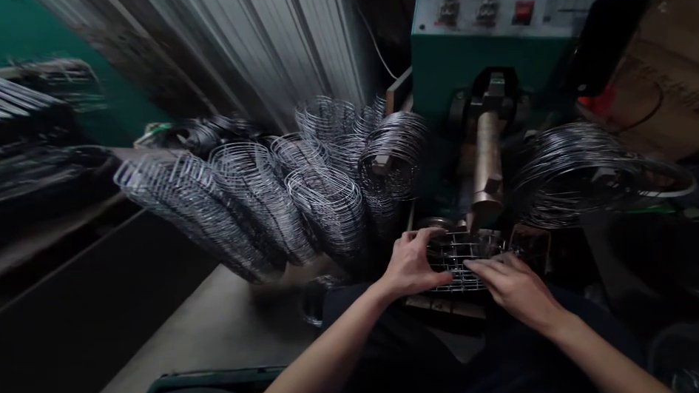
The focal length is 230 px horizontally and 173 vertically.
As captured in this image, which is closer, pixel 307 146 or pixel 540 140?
pixel 540 140

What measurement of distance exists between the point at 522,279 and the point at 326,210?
0.507 meters

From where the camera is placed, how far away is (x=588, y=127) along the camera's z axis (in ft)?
1.176

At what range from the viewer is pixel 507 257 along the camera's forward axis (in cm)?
27.7

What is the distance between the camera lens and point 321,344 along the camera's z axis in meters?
0.297

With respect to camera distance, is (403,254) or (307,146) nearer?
(403,254)

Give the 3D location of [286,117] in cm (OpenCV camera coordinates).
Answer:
(-33.8, -60.6, 155.7)

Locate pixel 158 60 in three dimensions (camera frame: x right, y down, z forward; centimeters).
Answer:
(-85.7, -84.7, 147.2)

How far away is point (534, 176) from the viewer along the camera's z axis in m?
0.350

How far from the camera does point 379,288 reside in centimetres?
31.1

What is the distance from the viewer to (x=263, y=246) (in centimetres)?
103.0

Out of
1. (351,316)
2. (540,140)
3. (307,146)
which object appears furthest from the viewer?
(307,146)

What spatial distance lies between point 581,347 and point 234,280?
4.051 feet

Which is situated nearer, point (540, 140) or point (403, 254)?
point (403, 254)

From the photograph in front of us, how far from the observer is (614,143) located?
316 mm

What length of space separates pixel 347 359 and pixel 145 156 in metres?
0.761

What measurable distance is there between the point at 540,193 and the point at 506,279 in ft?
1.021

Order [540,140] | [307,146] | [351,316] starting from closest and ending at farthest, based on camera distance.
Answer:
[351,316]
[540,140]
[307,146]

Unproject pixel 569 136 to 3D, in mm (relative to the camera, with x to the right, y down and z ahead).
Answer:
(420, -159, 360)

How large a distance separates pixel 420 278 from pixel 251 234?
0.782 meters

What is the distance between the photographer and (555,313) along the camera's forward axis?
20.7cm

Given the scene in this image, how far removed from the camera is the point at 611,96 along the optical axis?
0.531 m

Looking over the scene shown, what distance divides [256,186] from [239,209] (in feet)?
0.583
